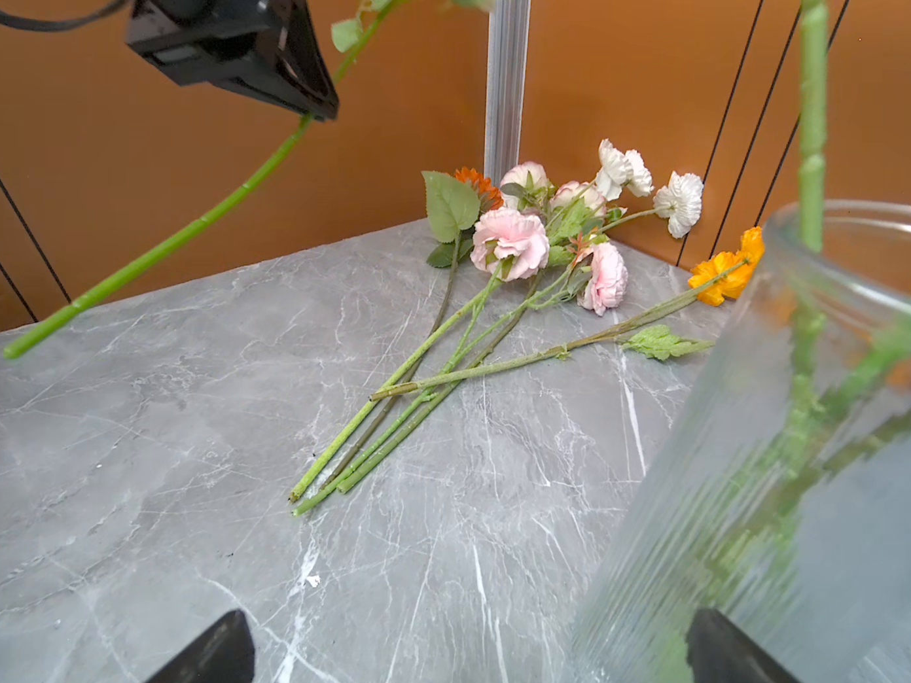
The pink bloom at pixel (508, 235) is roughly 0.077 m across.
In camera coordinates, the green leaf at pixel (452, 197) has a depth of 0.555 m.
